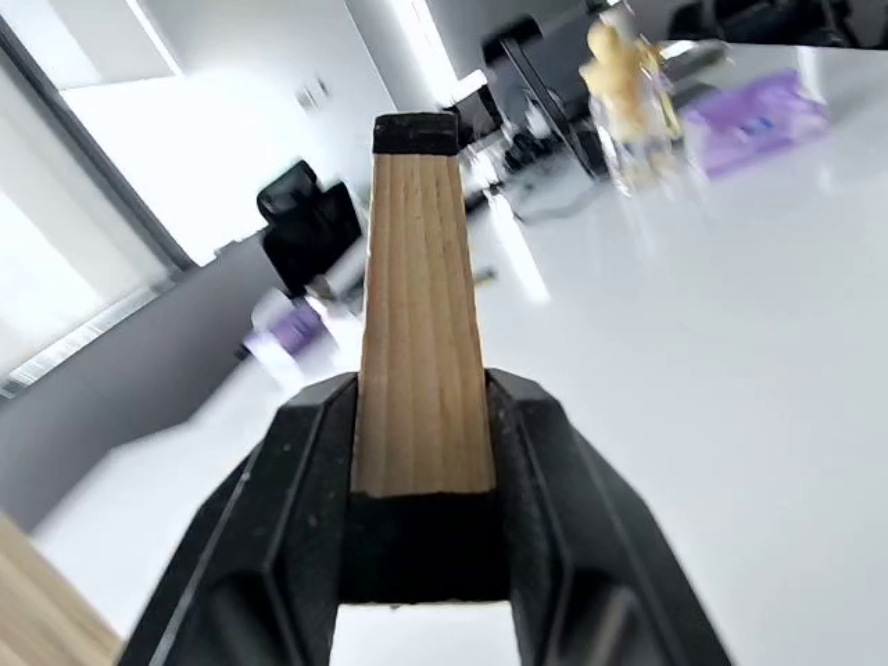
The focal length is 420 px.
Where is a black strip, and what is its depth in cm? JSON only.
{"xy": [398, 132], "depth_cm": 13.3}
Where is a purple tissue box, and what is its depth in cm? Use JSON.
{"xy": [738, 125], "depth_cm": 47.0}
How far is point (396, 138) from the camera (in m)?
0.13
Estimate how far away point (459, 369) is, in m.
0.10
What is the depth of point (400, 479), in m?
0.09
